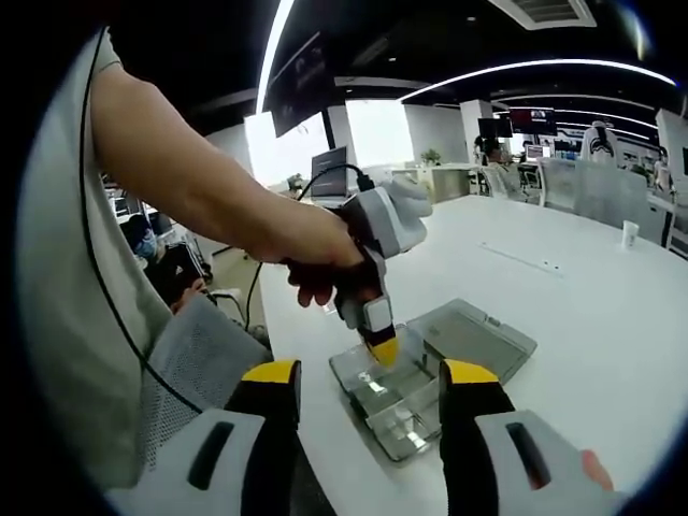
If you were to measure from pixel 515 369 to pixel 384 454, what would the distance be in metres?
0.183

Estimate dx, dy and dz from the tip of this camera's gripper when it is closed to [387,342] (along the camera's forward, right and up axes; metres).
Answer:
(0.099, 0.016, -0.029)

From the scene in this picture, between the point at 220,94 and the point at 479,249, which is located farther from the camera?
the point at 220,94

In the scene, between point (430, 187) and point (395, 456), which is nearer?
point (395, 456)

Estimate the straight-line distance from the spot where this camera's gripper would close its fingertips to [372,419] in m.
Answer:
0.111

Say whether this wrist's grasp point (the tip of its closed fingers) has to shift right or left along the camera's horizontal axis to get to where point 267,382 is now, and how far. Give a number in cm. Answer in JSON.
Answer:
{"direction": "left", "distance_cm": 5.2}

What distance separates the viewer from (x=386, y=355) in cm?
23.1

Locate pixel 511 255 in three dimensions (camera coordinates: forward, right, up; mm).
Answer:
(498, 388, 18)

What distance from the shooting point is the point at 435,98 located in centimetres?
456.7

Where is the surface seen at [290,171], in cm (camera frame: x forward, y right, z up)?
(382.5, -130.8, 167.8)

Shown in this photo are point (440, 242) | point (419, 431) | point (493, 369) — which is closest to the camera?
point (419, 431)

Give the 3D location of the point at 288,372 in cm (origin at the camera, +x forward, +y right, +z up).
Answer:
(9.0, -3.3, -5.0)

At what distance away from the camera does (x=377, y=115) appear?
4458 mm

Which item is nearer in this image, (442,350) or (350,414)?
(350,414)

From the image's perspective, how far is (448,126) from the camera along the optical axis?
5079mm

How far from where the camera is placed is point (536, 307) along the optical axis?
313 millimetres

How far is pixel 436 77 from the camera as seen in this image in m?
3.284

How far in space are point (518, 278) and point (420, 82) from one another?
4.909 meters

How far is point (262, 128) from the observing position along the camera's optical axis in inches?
132.73

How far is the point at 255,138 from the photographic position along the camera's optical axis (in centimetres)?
339.1

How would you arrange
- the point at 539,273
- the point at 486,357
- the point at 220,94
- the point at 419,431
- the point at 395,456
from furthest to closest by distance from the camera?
the point at 220,94, the point at 539,273, the point at 486,357, the point at 419,431, the point at 395,456

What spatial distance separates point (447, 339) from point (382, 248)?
18.1 cm

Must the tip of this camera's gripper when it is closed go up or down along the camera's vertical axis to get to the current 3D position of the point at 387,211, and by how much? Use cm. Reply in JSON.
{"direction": "up", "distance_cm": 9.9}

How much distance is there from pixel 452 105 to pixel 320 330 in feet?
22.583

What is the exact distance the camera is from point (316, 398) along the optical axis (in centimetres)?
26.2

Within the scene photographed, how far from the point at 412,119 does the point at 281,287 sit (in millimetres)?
5721

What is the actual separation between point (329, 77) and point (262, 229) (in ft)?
2.445
